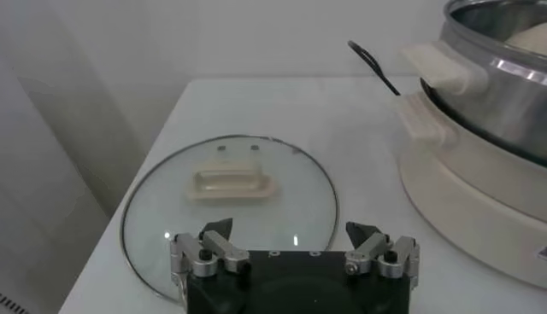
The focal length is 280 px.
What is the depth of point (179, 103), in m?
0.569
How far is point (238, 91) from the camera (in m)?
0.599
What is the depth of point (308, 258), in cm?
16.2
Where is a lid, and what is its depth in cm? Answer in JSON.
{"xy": [249, 179], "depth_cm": 35.0}
